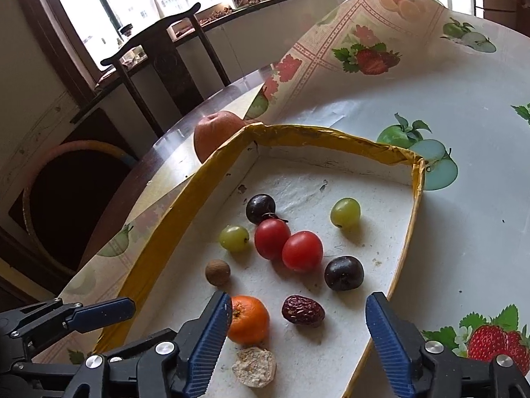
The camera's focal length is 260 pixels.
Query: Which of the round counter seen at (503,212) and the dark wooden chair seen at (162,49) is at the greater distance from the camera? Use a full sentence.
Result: Given the round counter seen at (503,212) and the dark wooden chair seen at (162,49), the farther one from the lens is the dark wooden chair.
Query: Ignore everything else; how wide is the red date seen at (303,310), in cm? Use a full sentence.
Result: The true width of the red date seen at (303,310) is 1.9cm.
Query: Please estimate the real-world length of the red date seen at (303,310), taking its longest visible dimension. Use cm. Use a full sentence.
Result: Judging from the image, the red date seen at (303,310) is about 3.0cm long.
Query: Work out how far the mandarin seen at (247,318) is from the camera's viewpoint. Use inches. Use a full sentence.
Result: From the lens, the mandarin seen at (247,318) is about 6.4in away.
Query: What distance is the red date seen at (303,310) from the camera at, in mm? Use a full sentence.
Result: From the viewpoint of this photo, the red date seen at (303,310) is 167mm away.
